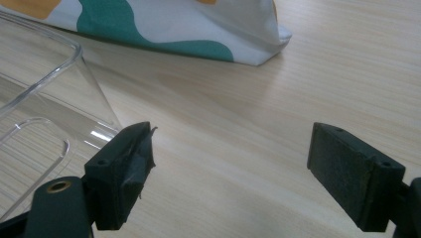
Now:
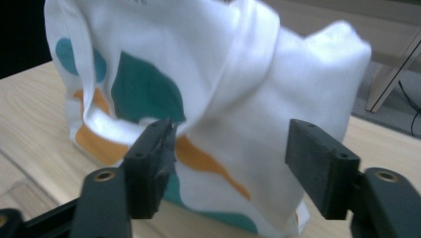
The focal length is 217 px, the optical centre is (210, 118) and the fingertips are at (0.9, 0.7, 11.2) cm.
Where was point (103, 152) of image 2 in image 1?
[34, 3]
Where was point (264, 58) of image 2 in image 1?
out of view
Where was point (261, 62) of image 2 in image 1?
out of view
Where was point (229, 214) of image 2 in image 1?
[198, 42]
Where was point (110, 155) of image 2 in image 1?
[45, 3]
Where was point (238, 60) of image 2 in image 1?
out of view
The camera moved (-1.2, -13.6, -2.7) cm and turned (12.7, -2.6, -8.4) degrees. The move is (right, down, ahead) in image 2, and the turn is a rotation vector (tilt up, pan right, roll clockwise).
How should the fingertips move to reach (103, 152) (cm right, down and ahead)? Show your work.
Match in image 1: (34, 3)
Lens distortion: small
Corrected for the turn = (34, 3) rotated by (-12.7, 2.6, 8.4) degrees = (78, 41)
Shift in y = 41 - 152 = -111 px
Pixels from centre = 41 - 118 = -77 px
Depth = (focal length · move down - pixels from centre · move ahead) / shift = (217 · (-13.6) - (-77) · (-2.7)) / (-111) = (-2951.2 - 207.9) / (-111) = -3159.1 / (-111) = 28.5 cm
Right of the camera = (x - centre x) · depth / focal length = (103 - 210) · 28.5 / 217 = -14.1 cm
Down from the camera = (y - centre y) · depth / focal length = (152 - 118) · 28.5 / 217 = 4.5 cm
Offset = (right, down, depth) - fingertips = (-14.1, 4.5, 28.5) - (0.9, 0.7, 11.2) = (-15.0, 3.8, 17.3) cm
Between the fingers? no
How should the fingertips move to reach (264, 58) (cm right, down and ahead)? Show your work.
Match in image 1: out of view, so can't triangulate
Estimated depth ≈ 11.9 cm
Right of the camera = (x - centre x) · depth / focal length = (264 - 210) · 11.9 / 217 = 3.0 cm
Down from the camera = (y - centre y) · depth / focal length = (58 - 118) · 11.9 / 217 = -3.3 cm
Offset = (right, down, depth) - fingertips = (3.0, -3.3, 11.9) - (0.9, 0.7, 11.2) = (2.1, -4.0, 0.7) cm
Between the fingers? no
